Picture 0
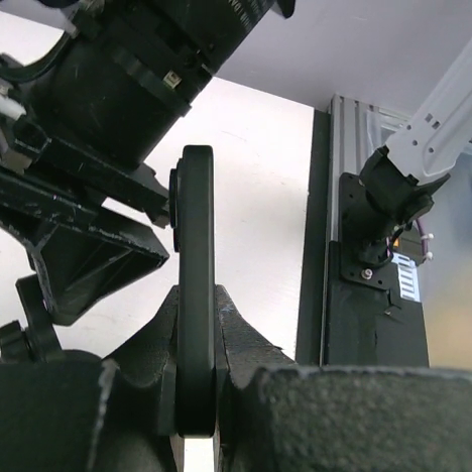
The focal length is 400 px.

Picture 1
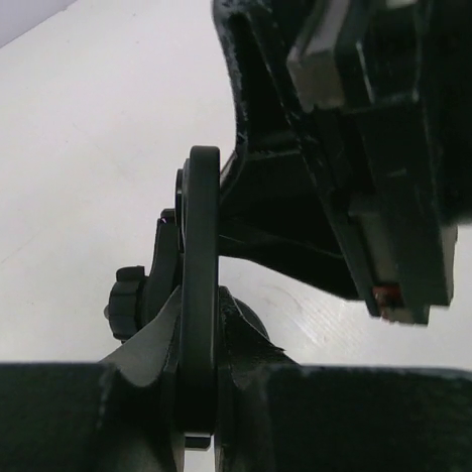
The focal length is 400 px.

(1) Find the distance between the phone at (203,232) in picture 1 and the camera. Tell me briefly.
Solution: Somewhere near 9.5 centimeters.
